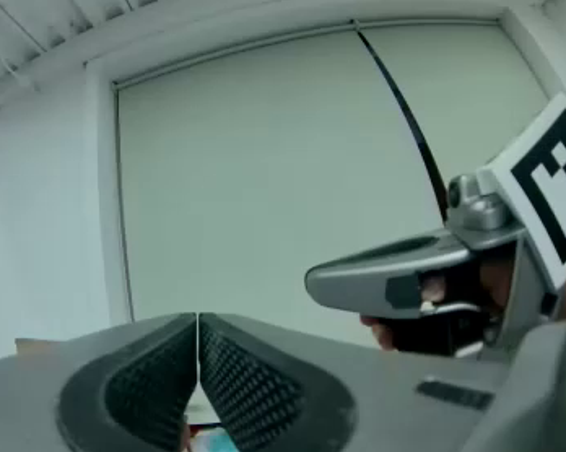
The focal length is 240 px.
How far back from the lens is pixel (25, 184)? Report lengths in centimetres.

I'd estimate 91.6 centimetres.

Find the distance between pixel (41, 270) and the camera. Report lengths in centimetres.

I'd estimate 87.9 centimetres.

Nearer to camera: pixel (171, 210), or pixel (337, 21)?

Pixel (171, 210) sits closer.

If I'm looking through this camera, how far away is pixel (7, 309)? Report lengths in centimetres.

It's about 81.2 centimetres away.

